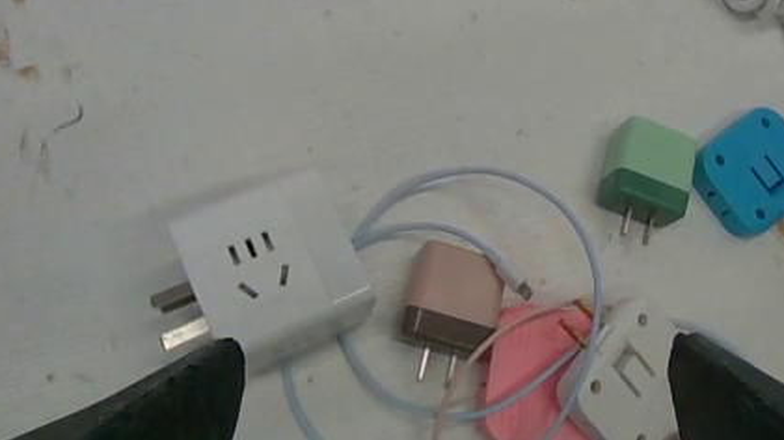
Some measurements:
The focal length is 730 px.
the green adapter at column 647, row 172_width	4.5 cm
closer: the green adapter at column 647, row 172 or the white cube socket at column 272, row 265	The white cube socket
